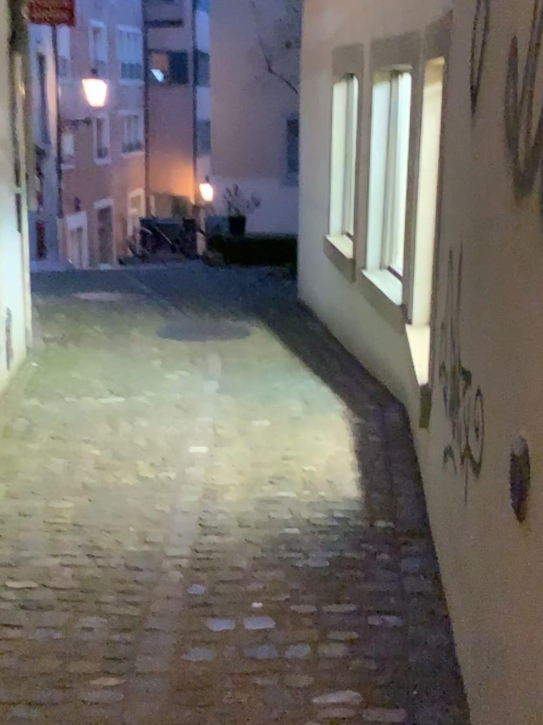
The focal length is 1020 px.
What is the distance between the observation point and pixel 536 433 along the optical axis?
1556 mm

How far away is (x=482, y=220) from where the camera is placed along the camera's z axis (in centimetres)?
227

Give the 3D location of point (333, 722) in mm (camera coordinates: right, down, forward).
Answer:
(133, 771, 2227)

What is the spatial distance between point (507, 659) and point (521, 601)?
180 mm

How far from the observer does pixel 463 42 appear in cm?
279

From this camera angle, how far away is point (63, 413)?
15.6 ft

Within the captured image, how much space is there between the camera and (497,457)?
1.97 metres

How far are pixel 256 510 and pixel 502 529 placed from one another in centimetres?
178

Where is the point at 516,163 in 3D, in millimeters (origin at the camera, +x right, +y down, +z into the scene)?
(437, -355, 1822)

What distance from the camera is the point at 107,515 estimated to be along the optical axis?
352cm

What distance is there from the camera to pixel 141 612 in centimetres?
278

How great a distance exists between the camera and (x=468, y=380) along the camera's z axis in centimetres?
244

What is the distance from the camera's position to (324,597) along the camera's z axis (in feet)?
9.43

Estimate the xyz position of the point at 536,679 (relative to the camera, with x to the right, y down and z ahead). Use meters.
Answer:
(0.38, 0.46, 1.51)
